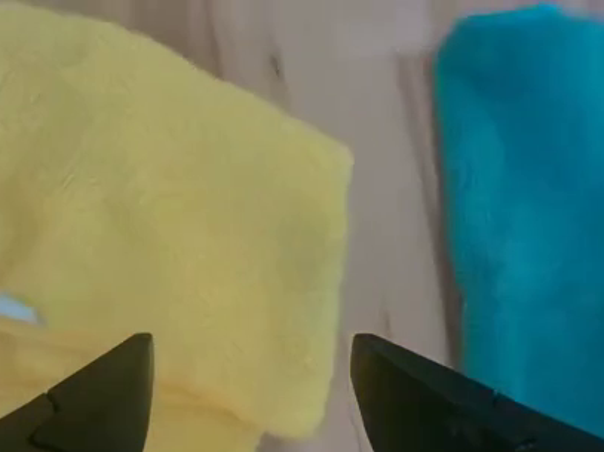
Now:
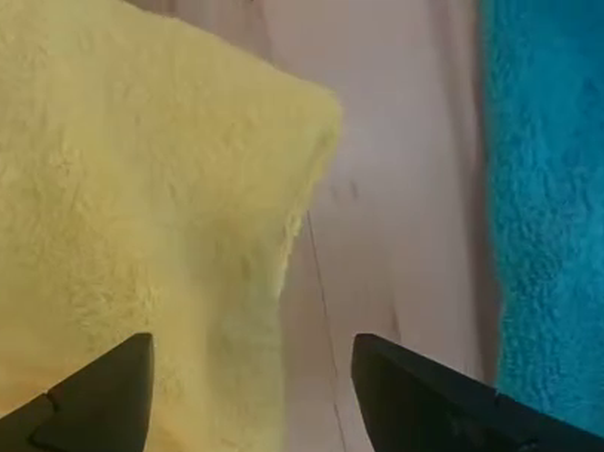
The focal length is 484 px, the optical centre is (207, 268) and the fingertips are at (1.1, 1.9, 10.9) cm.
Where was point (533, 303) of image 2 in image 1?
[485, 305]
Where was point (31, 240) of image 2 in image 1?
[116, 248]
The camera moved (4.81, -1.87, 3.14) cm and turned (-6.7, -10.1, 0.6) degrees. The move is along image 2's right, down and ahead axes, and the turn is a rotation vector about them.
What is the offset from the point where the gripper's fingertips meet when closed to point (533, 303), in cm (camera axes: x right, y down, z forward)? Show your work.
Same point in image 1: (485, 305)
Lens distortion: small
With the camera's turn undone = (485, 305) rotated by (6.7, 10.1, -0.6) degrees = (612, 246)
Shift in x = 612 - 533 = 79 px
Pixels from centre = 612 - 207 = 405 px
Depth = (focal length * move right - pixels from centre * move ahead) / shift = (484 * 4.81 - 405 * 3.14) / 79 = (2328.04 - 1271.7) / 79 = 1056.34 / 79 = 13.4 cm
Right of the camera = (x - centre x) * depth / focal length = (533 - 207) * 13.4 / 484 = 9.0 cm
Down from the camera = (y - centre y) * depth / focal length = (303 - 268) * 13.4 / 484 = 1.0 cm
From the fingertips = (right, down, depth) - fingertips = (9.0, 1.0, 13.4) - (1.1, 1.9, 10.9) = (7.9, -0.9, 2.5) cm
Between the fingers? no
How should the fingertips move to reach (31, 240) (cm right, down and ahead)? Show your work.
Same point in image 1: (116, 248)
Lens distortion: small
With the camera's turn undone = (116, 248) rotated by (6.7, 10.1, -0.6) degrees = (201, 192)
Shift in x = 201 - 31 = 170 px
Pixels from centre = 201 - 207 = -6 px
Depth = (focal length * move right - pixels from centre * move ahead) / shift = (484 * 4.81 - (-6) * 3.14) / 170 = (2328.04 - (-18.84)) / 170 = 2346.88 / 170 = 13.8 cm
Right of the camera = (x - centre x) * depth / focal length = (31 - 207) * 13.8 / 484 = -5.0 cm
Down from the camera = (y - centre y) * depth / focal length = (240 - 268) * 13.8 / 484 = -0.8 cm
From the fingertips = (right, down, depth) - fingertips = (-5.0, -0.8, 13.8) - (1.1, 1.9, 10.9) = (-6.1, -2.7, 2.9) cm
Between the fingers? no
